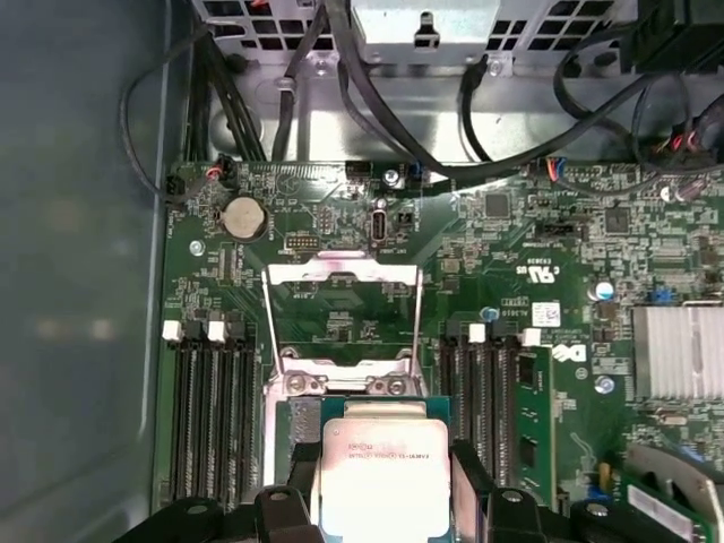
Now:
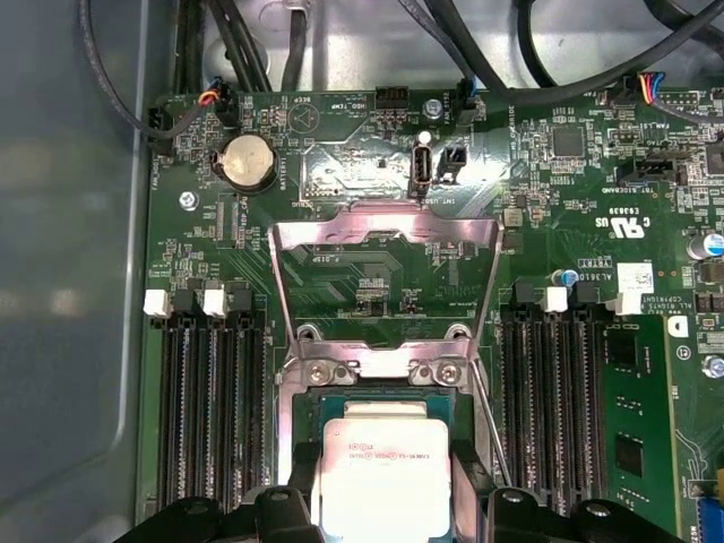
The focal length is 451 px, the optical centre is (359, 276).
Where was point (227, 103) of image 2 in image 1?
[228, 174]
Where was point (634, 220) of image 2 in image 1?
[546, 268]
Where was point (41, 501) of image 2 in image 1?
[90, 478]
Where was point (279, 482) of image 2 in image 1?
[266, 471]
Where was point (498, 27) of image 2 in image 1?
[448, 107]
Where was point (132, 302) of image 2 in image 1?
[152, 327]
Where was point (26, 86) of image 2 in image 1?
[85, 181]
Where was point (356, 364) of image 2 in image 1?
[325, 379]
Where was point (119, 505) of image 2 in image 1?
[140, 485]
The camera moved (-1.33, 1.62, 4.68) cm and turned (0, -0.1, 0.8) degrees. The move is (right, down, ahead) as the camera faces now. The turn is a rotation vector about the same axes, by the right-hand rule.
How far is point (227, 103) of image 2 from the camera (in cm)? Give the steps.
Match in image 1: (228, 174)
Lens distortion: small
Without the rotation = (228, 174) rotated by (0, 0.1, -0.8) degrees = (227, 176)
Disparity in y = 176 − 103 = 73 px
Pixels from centre = 176 − 276 = -100 px
Depth = (focal length × move down − pixels from centre × move ahead) ÷ disparity = (451 × 1.62 − (-100) × 4.68) ÷ 73 = (730.62 − (-468)) ÷ 73 = 1198.62 ÷ 73 = 16.4 cm
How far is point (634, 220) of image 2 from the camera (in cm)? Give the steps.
Match in image 1: (546, 268)
Lens distortion: small
Without the rotation = (546, 268) rotated by (0, 0.1, -0.8) degrees = (547, 265)
Disparity in x = 547 − 634 = -87 px
Pixels from centre = 547 − 359 = 188 px
Depth = (focal length × move right − pixels from centre × move ahead) ÷ disparity = (451 × (-1.33) − 188 × 4.68) ÷ (-87) = (-599.83 − 879.84) ÷ (-87) = -1479.67 ÷ (-87) = 17.0 cm
